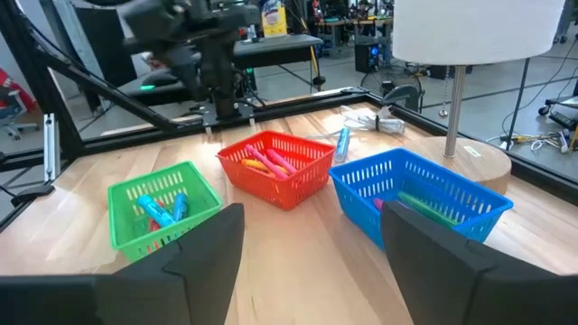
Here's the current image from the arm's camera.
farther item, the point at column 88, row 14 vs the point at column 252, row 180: The point at column 88, row 14
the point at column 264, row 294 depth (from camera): 0.276 m
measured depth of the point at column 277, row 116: 0.754 m
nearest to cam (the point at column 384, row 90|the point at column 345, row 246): The point at column 345, row 246
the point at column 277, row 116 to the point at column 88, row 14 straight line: 4.492 m
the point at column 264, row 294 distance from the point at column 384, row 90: 2.754 m
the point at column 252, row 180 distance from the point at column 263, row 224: 0.068 m
